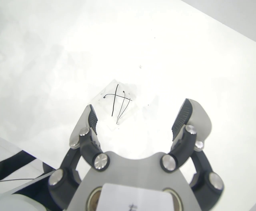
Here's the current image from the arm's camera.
Can you tell me whether point column 70, row 152 or point column 62, row 146 is closer to the camera? Depth-wise, of point column 70, row 152 and point column 62, row 146, the nearer is point column 70, row 152.
whether the plain white counter at column 59, row 50 is farther from the viewer than point column 191, row 138
Return a boolean. True
depth from camera for point column 181, row 7 Point column 181, row 7 has a depth from the camera of 0.218 m.
Along the viewing direction, how far away is point column 241, row 89? Relative to the camera, point column 241, row 89 sits at a depth of 0.227 m.
Distance of point column 232, row 101 from the lens? Along the camera's viewing axis, point column 232, row 101 is 0.232 m out.
Please give distance of the plain white counter at column 59, row 50 from point column 70, row 152. The real-world distance between the plain white counter at column 59, row 50 and point column 70, row 152 is approximately 0.298 m.
Camera-to-point column 139, row 66 range? The estimated depth of point column 139, row 66 from the camera is 0.241 m.
Point column 62, row 146 from point column 191, row 138, distance? The actual distance between point column 62, row 146 and point column 191, row 138 is close to 0.366 m.
